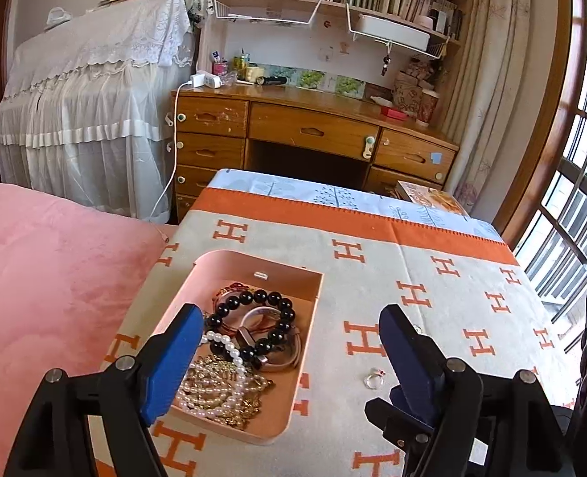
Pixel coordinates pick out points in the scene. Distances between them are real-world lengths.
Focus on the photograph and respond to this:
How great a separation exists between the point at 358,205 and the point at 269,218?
0.182 metres

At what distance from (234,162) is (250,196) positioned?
0.683 metres

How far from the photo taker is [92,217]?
1.815 ft

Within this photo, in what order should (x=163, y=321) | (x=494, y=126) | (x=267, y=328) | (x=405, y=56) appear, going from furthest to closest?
(x=405, y=56) > (x=494, y=126) > (x=267, y=328) > (x=163, y=321)

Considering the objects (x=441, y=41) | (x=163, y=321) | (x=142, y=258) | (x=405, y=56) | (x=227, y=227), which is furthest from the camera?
(x=405, y=56)

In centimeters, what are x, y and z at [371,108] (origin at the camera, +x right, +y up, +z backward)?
(35.4, 57.9, -110.0)

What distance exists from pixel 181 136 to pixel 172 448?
111.5cm

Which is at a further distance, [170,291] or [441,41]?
[441,41]

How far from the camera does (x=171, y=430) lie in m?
0.175

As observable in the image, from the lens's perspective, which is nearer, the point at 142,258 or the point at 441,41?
the point at 142,258

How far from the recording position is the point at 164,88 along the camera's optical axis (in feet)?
3.246

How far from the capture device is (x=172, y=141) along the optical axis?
106.8cm

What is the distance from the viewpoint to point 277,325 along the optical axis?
0.801 feet

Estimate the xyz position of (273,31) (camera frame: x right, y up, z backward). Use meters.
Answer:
(-0.100, 1.095, -1.149)

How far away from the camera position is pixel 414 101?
1.141 m

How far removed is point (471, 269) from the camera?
409 millimetres

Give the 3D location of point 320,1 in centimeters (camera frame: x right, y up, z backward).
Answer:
(12.0, 98.4, -82.2)

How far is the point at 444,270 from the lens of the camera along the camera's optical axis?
1.297 feet

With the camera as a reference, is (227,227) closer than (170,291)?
No

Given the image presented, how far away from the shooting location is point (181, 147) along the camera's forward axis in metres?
1.055

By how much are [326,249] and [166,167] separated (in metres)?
1.067

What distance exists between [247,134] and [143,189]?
0.532 metres
